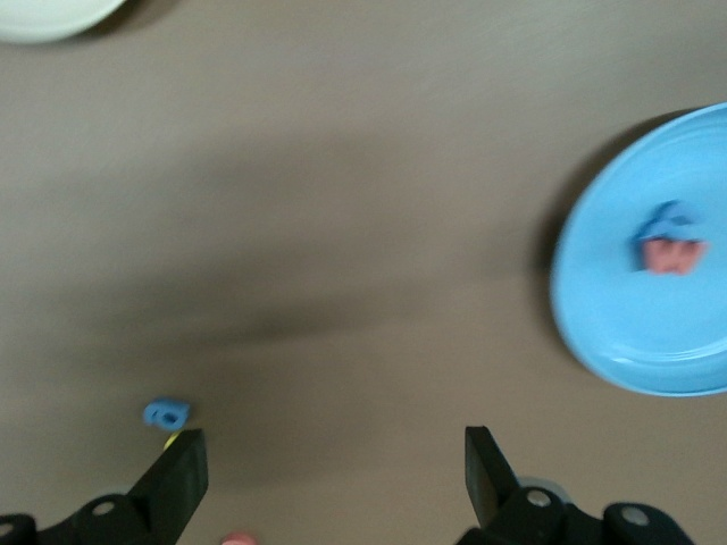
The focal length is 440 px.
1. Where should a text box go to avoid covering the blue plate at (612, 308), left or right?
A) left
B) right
A)
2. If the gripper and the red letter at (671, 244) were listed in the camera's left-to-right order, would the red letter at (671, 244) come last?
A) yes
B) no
A)
